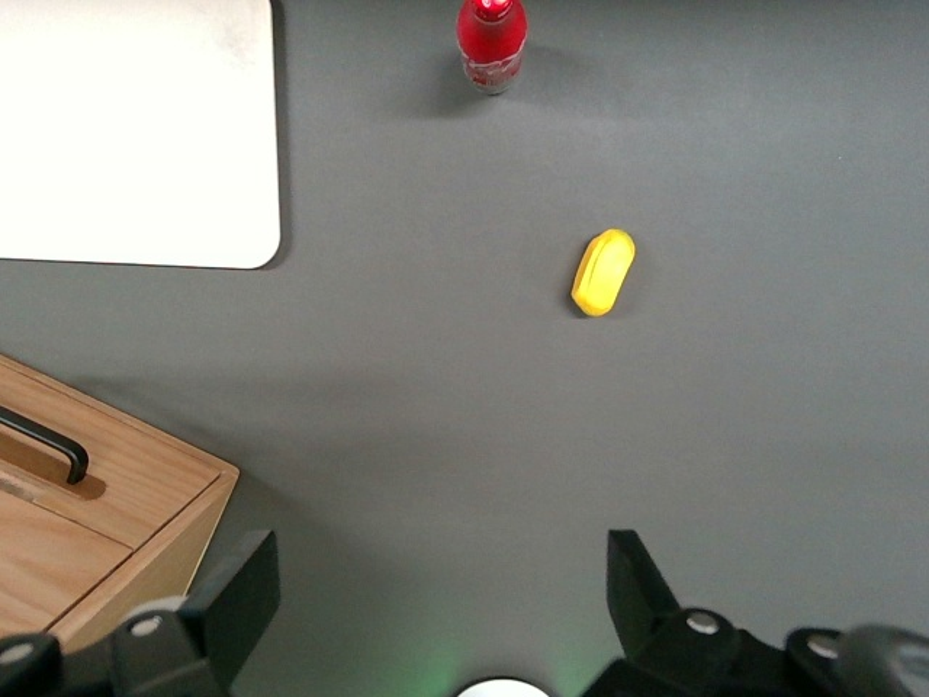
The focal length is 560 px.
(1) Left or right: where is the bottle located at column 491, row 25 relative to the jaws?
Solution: Right.
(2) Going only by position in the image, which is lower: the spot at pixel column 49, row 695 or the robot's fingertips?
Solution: The spot at pixel column 49, row 695.
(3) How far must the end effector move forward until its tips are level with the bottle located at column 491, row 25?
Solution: About 23.2 cm.
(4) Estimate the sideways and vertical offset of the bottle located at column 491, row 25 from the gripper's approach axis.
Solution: 2.1 cm right, then 23.3 cm up.
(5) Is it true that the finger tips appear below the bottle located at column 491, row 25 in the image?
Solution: Yes.
